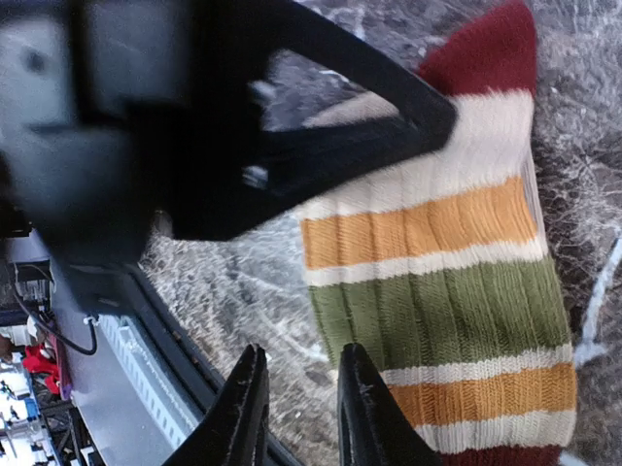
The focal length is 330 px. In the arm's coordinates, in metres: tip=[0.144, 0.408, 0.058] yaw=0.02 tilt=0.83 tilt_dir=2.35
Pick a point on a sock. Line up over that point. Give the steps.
Sock: at (437, 291)
Where the gripper would land: (382, 311)
Error right in the picture ≈ 0.020 m
Error up in the picture ≈ 0.010 m
Picture right, in the arm's axes = (cos(yaw), sin(yaw)) = (cos(0.02), sin(0.02)) = (1.000, 0.020)
Picture up, in the arm's axes = (-sin(yaw), cos(yaw)) = (-0.020, 1.000)
Move = error right · picture right + error up · picture up = 0.020 · (1.000, 0.020) + 0.010 · (-0.020, 1.000) = (0.020, 0.010) m
Target = tip + move = (0.144, 0.408) + (0.020, 0.010) = (0.164, 0.418) m
Distance to move = √(0.020² + 0.010²) = 0.022 m
Lined up already (within 0.02 m)? 0.022 ≥ 0.02, so no
